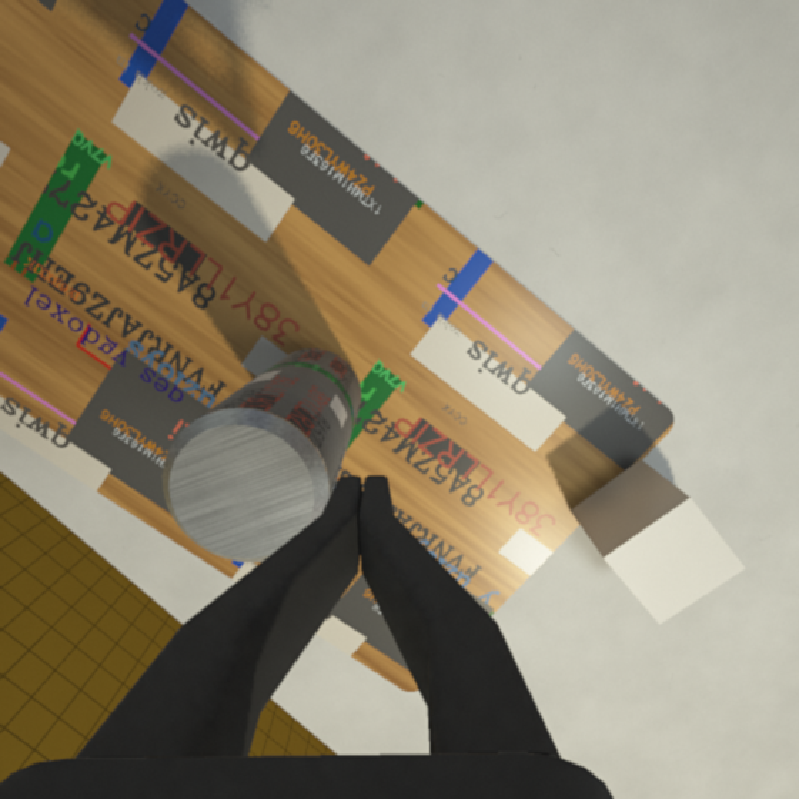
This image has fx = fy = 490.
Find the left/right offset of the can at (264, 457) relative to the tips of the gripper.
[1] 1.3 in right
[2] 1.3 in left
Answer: 2
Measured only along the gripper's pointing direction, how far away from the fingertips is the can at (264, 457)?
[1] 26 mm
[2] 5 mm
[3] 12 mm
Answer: 1
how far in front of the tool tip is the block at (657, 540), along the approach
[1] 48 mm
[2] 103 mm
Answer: 2
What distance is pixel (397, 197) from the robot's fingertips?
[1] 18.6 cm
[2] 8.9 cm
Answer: 1
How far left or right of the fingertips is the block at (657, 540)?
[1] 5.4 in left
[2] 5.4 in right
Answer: 2
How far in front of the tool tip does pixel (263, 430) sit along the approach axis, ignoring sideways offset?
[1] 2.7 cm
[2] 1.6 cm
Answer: 1
